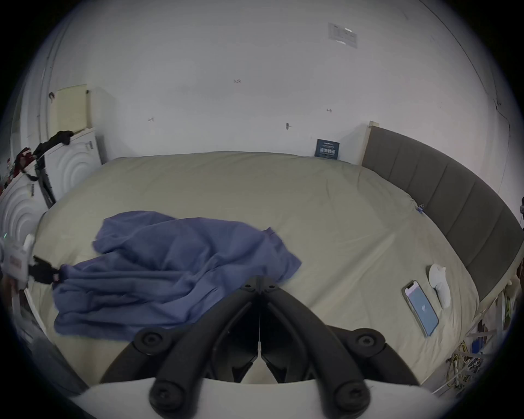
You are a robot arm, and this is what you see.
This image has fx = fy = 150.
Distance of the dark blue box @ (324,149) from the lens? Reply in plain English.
From where the picture was taken, the dark blue box @ (324,149) is about 38.5 inches away.

